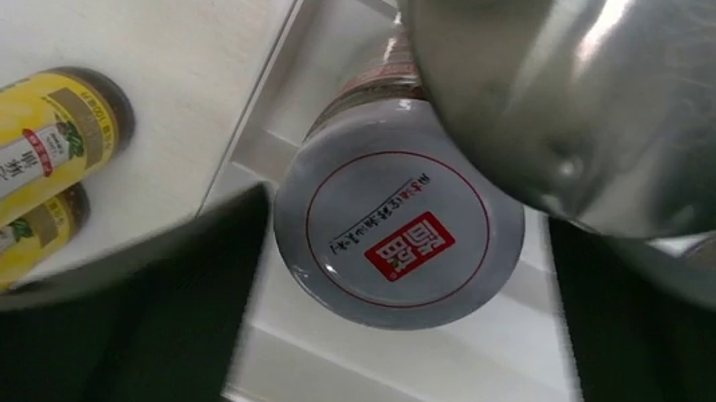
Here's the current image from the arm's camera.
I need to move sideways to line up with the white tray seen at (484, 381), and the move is four centimetres right.
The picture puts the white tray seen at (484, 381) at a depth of twenty-seven centimetres.
